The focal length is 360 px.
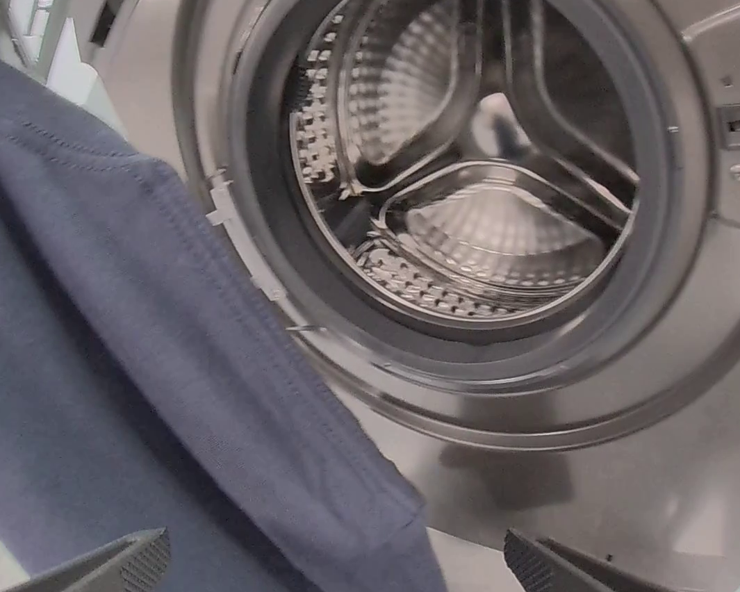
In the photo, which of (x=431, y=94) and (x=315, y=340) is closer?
(x=315, y=340)

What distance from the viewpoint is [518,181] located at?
467mm

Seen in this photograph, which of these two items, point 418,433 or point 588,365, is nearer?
point 588,365

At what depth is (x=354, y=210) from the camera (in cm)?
55.7

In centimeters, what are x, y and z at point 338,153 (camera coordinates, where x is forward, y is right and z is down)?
(57.9, -4.7, -23.3)

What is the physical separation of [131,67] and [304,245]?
0.259m

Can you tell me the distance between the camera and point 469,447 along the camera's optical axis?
0.313m

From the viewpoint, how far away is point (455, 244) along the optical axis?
1.854 feet

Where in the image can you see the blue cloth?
[147,403]

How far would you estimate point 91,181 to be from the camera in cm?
9.8

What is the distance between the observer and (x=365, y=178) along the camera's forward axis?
599 mm

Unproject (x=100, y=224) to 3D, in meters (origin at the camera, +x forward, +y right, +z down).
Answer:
(0.100, -0.087, -0.026)

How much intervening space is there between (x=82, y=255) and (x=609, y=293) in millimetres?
254

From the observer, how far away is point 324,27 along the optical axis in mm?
261

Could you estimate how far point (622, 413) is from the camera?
0.222m

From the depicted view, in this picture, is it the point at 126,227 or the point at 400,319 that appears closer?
the point at 126,227

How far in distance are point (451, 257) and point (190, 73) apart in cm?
43.2

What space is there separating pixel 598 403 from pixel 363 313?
0.742ft
